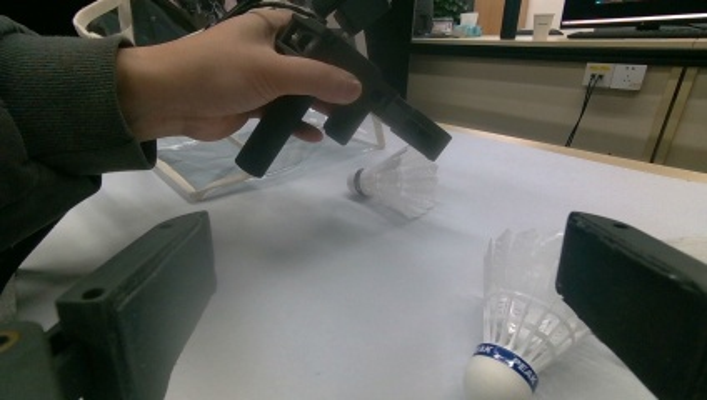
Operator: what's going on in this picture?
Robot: a person's hand holds a black device over a white table with two shuttlecocks on it, seen from between a gripper's dark jaws.
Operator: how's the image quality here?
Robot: it's a bit soft and grainy, but bright enough to make things out.
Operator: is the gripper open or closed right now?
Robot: it's open
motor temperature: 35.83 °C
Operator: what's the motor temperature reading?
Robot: 35.83 °C
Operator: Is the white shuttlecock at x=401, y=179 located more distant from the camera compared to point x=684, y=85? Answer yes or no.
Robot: no
